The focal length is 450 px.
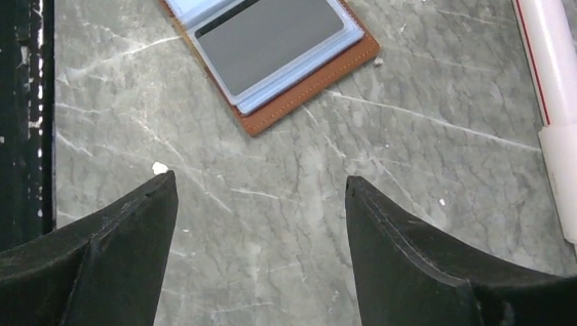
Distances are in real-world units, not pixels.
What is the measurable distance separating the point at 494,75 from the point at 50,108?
300mm

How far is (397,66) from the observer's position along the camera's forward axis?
11.50 inches

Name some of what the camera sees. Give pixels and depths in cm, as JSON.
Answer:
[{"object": "card holder", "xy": [253, 5], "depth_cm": 28.9}, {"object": "dark grey card", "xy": [271, 34], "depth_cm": 28.7}]

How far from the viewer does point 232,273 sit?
0.285 meters

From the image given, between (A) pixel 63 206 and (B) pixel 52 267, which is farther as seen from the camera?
(A) pixel 63 206

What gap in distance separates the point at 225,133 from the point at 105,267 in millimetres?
208

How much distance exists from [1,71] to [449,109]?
0.310 meters

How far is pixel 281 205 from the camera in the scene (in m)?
0.287

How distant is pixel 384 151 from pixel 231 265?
121 millimetres

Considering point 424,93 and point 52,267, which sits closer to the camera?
point 52,267

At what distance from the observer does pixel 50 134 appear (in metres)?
0.299

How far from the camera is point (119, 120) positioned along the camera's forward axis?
29.8cm

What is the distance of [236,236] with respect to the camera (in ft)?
0.941

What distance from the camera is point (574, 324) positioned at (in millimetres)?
42

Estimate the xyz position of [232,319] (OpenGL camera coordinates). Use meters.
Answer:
(-0.035, -0.097, -0.282)

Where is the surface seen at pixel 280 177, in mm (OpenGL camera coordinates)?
(-5, -9, -289)

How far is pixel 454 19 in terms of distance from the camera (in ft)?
0.962

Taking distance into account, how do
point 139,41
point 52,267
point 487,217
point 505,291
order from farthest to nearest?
point 139,41
point 487,217
point 52,267
point 505,291
